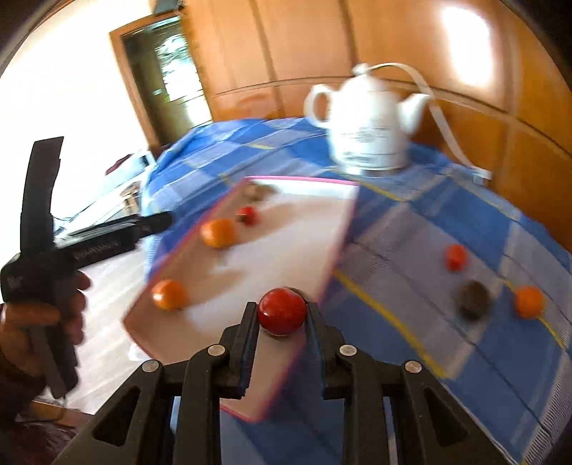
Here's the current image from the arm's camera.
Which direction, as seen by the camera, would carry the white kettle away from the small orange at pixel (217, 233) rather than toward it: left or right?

right

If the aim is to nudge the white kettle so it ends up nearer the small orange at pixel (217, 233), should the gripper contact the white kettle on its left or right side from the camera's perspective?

right

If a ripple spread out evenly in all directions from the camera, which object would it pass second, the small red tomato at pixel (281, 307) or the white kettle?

the white kettle

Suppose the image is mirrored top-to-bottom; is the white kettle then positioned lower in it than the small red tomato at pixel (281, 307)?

yes

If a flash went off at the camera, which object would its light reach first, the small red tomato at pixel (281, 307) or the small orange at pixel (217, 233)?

the small red tomato

